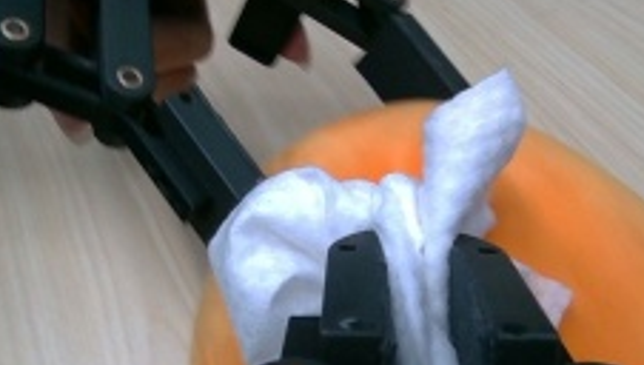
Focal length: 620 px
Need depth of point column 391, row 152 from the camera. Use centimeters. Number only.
13.2
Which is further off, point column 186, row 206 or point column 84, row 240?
point column 84, row 240
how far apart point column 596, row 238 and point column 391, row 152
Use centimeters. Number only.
4.6
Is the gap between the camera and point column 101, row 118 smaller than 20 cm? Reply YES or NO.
YES
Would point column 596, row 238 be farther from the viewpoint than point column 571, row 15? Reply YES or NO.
NO
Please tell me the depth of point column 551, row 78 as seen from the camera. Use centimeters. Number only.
31.6
